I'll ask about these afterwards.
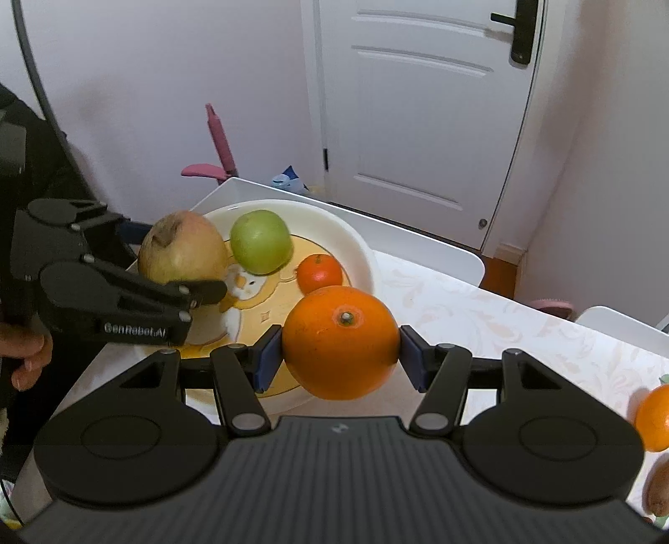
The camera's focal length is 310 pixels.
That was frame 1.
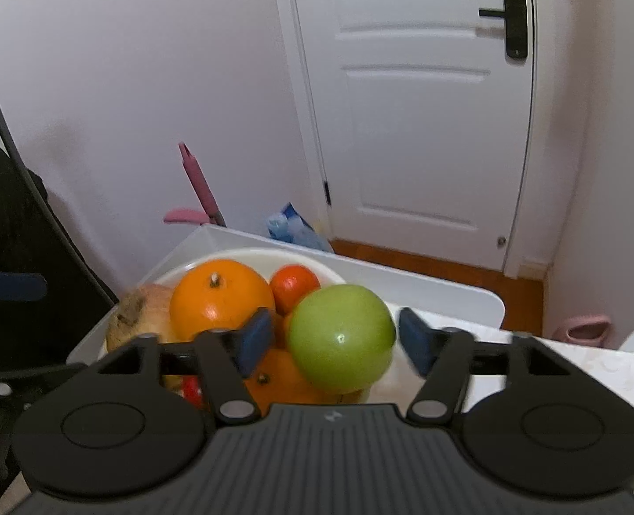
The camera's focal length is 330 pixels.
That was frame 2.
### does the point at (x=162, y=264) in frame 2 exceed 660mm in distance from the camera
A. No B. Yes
A

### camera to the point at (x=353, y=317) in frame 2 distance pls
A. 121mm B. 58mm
A

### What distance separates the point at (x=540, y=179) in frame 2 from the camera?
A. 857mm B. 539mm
A

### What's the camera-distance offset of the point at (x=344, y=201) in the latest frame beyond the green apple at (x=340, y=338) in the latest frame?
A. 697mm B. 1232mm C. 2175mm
B

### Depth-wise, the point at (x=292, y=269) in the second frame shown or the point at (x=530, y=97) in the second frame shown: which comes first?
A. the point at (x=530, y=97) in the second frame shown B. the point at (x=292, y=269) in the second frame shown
B

